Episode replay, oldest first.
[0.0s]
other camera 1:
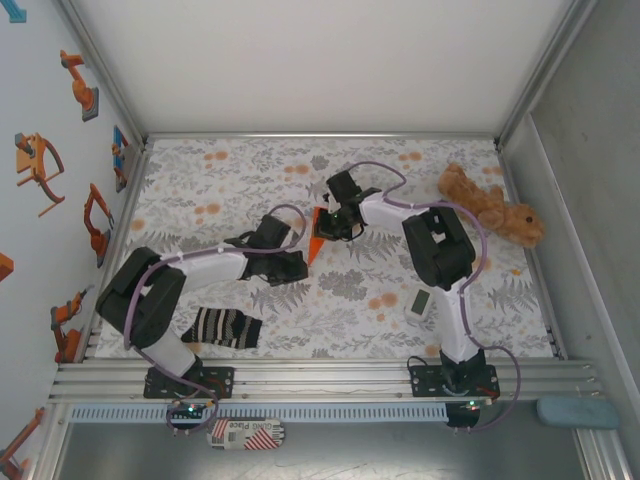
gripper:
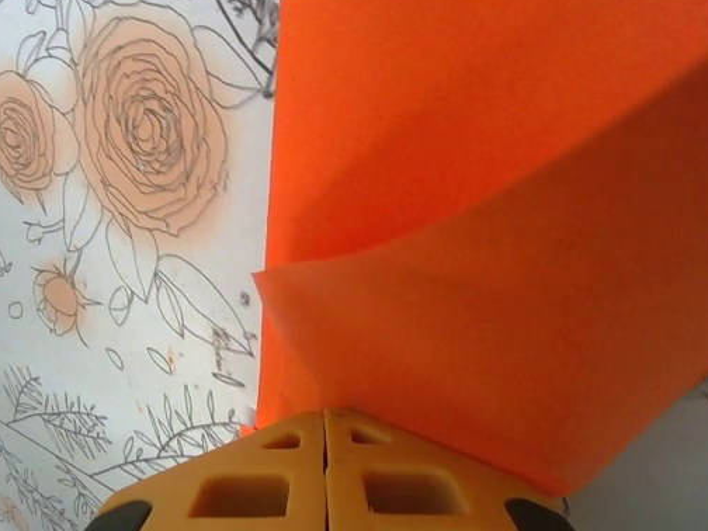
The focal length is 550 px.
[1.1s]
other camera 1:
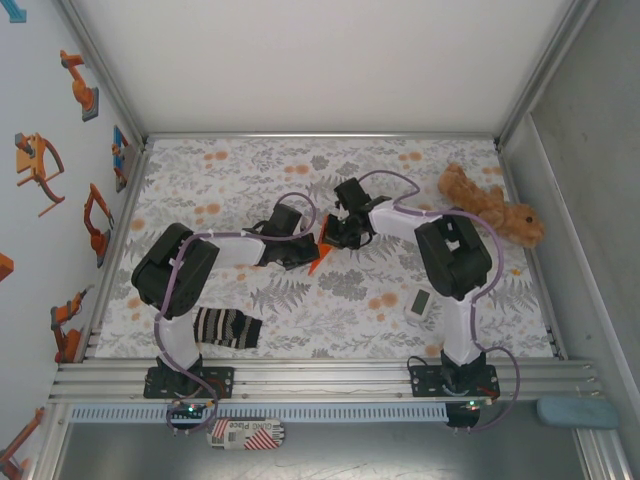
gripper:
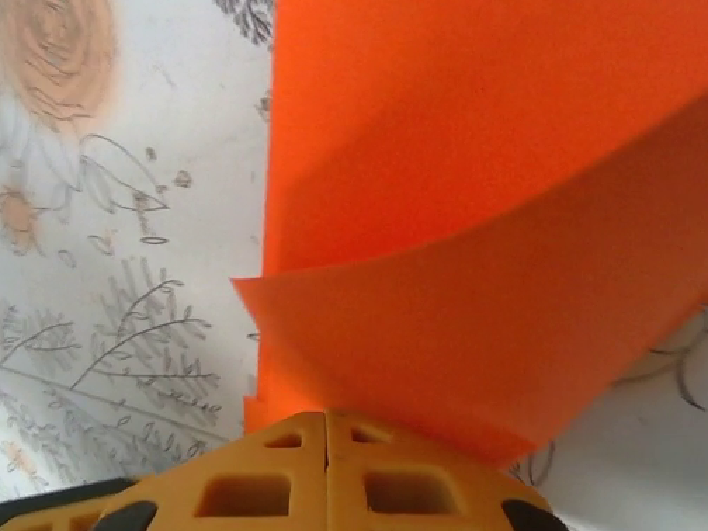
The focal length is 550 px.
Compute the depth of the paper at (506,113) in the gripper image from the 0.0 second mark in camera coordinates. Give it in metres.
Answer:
0.068 meters
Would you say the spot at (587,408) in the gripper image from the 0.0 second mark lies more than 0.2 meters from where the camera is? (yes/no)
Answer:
no
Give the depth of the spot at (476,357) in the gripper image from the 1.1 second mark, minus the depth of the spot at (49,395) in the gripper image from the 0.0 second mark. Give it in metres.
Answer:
-0.064 meters
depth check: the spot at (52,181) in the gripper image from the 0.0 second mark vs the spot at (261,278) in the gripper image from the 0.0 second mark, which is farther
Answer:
the spot at (52,181) in the gripper image from the 0.0 second mark
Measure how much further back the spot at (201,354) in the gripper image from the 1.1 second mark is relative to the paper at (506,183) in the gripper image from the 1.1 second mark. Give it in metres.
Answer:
0.046 meters
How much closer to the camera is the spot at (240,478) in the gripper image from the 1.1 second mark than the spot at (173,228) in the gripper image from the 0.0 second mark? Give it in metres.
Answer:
0.028 meters
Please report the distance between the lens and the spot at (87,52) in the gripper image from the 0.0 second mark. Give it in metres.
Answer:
0.098 meters
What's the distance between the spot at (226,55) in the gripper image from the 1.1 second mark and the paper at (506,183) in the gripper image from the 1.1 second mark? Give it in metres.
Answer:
0.049 meters
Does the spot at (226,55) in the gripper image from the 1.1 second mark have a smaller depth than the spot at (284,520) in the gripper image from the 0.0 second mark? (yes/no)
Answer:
no
